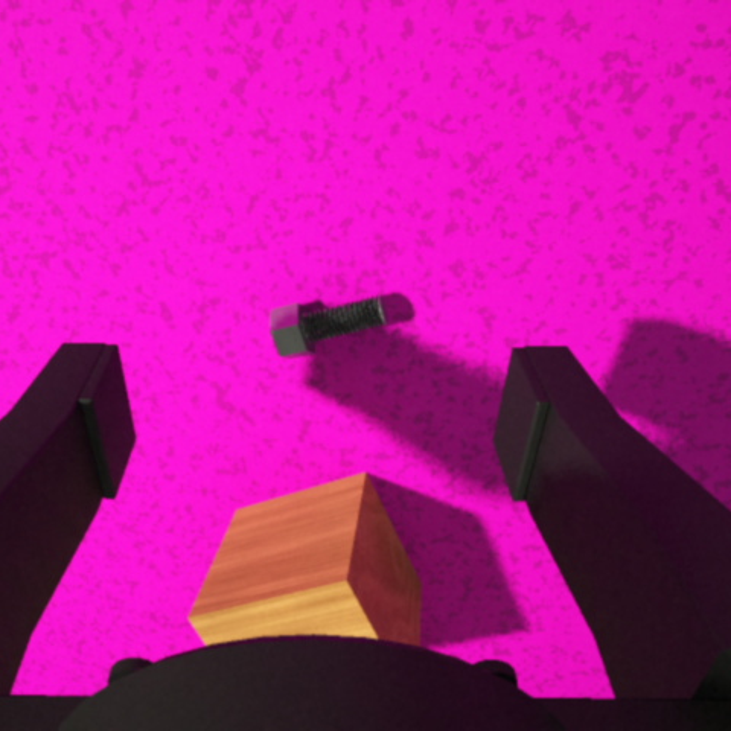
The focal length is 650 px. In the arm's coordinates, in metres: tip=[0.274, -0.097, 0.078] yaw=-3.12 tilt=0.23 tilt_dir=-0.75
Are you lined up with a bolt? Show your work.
Bolt: pixel (311, 326)
Where the gripper would land: (339, 328)
Error right in the image ≈ -0.007 m
Error up in the image ≈ 0.000 m
Image right, in the arm's axes = (cos(yaw), sin(yaw)) = (cos(-3.12), sin(-3.12)) = (-1.000, -0.022)
Image up, in the arm's axes = (-sin(yaw), cos(yaw)) = (0.022, -1.000)
Move = error right · image right + error up · image up = -0.007 · (-1.000, -0.022) + 0.000 · (0.022, -1.000) = (0.007, 0.000) m
Goal = tip + move = (0.274, -0.097) + (0.007, 0.000) = (0.281, -0.097) m
Length of the move = √(0.007² + 0.000²) = 0.007 m
Lined up (within 0.02 m)? 0.007 < 0.02, so yes
